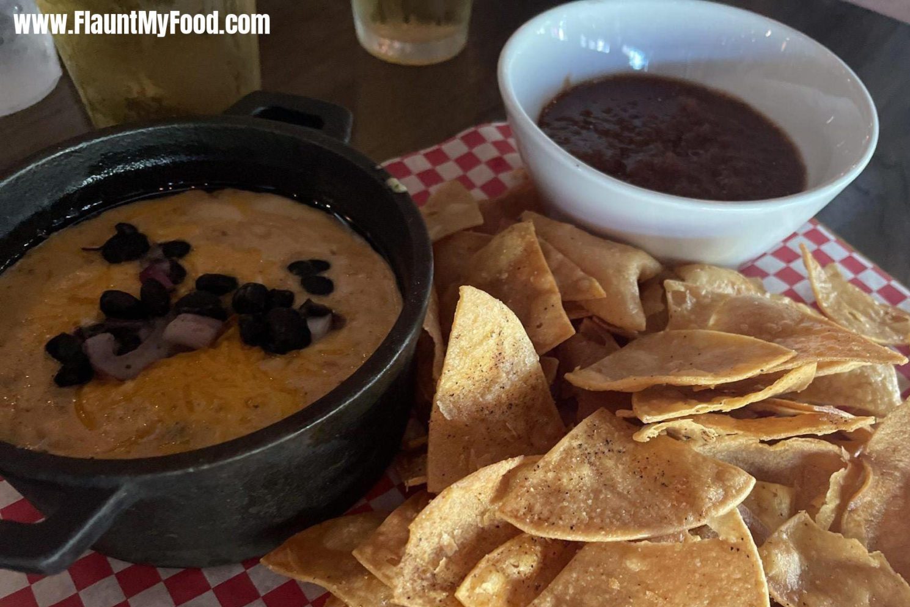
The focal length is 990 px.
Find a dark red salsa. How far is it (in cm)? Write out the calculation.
Location: (675, 138)
Opposite edges: (546, 107), (803, 169)
Size in the image = √((803 − 546)² + (169 − 107)²) = 264 px
True size ≈ 9.5 cm
Distance = focal length × true size ÷ size in the image = 990 × 9.5 ÷ 264 = 35.6 cm
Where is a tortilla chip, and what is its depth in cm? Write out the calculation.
Location: (620, 486)
Opposite edges: (505, 495), (752, 480)
Size in the image = √((752 − 505)² + (495 − 480)²) = 247 px
True size ≈ 6.9 cm
Distance = focal length × true size ÷ size in the image = 990 × 6.9 ÷ 247 = 27.7 cm
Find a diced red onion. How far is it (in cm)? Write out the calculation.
Location: (128, 360)
Opposite edges: (90, 359), (169, 348)
Size in the image = √((169 − 90)² + (359 − 348)²) = 80 px
True size ≈ 2.2 cm
Distance = focal length × true size ÷ size in the image = 990 × 2.2 ÷ 80 = 27.2 cm
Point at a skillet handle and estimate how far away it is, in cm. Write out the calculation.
Location: (296, 112)
Opposite edges: (235, 103), (352, 124)
Size in the image = √((352 − 235)² + (124 − 103)²) = 119 px
True size ≈ 3.9 cm
Distance = focal length × true size ÷ size in the image = 990 × 3.9 ÷ 119 = 32.4 cm
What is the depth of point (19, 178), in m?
0.284
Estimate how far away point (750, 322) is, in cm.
32.0
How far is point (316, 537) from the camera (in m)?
0.287
